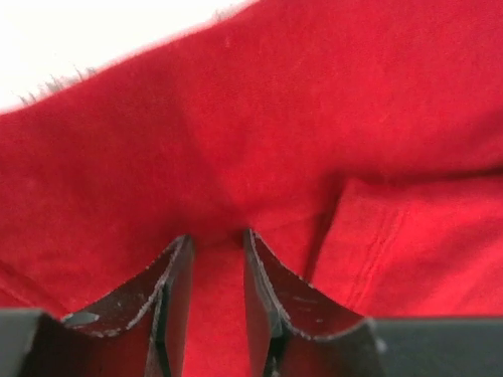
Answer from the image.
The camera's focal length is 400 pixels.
If the hand keeps moving straight where it points, how far until the fingertips are level with the red cloth at pixel (372, 85)?
a. 0.7 cm b. 3.0 cm c. 1.4 cm
=> b. 3.0 cm
Within 3 cm, is the end effector aimed at the red cloth at pixel (372, 85)?
a. Yes b. No
=> b. No
